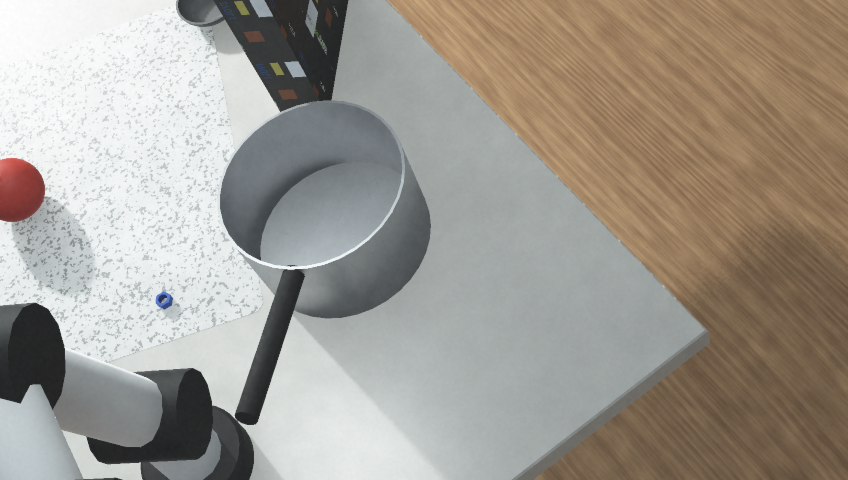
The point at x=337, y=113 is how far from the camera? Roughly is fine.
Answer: 1.5 m.
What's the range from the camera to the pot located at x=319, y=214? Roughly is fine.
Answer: 1.6 m.
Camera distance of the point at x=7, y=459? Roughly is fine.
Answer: 1.0 m.
